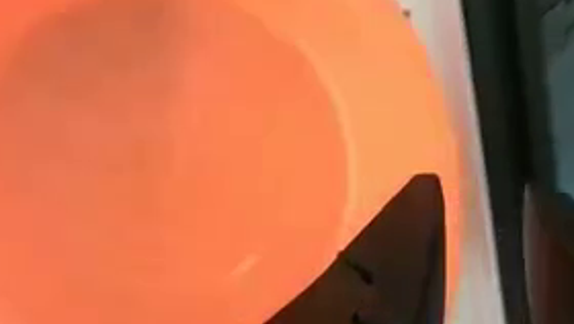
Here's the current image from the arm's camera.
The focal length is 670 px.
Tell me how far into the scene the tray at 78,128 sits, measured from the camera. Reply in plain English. The tray at 78,128 sits 0.154m from the camera.
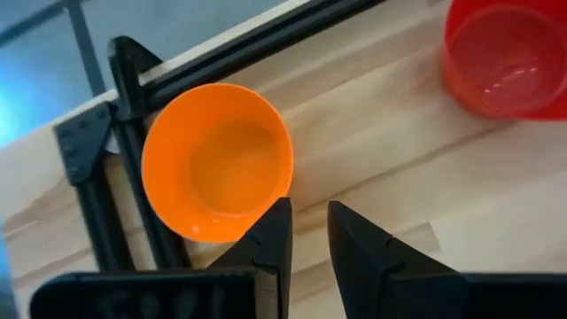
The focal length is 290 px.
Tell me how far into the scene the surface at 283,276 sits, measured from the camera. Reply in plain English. The surface at 283,276 sits 0.074m from the camera.
